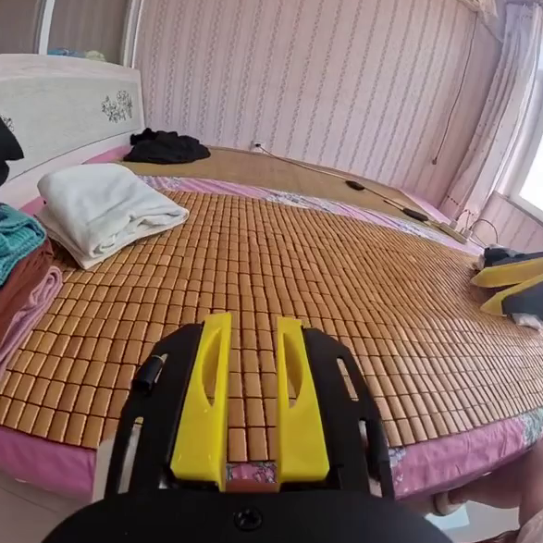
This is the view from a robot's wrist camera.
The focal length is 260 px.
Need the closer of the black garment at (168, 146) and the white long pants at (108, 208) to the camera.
Looks like the white long pants.
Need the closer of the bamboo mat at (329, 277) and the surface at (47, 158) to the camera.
Looks like the bamboo mat at (329, 277).
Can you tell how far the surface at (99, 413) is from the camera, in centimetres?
The surface at (99, 413) sits about 21.8cm away.
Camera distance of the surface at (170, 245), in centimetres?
Estimated at 53.1cm.
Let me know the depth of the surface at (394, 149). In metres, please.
1.800m, roughly.
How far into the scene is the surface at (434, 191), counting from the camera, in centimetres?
Looks like 199.3cm.
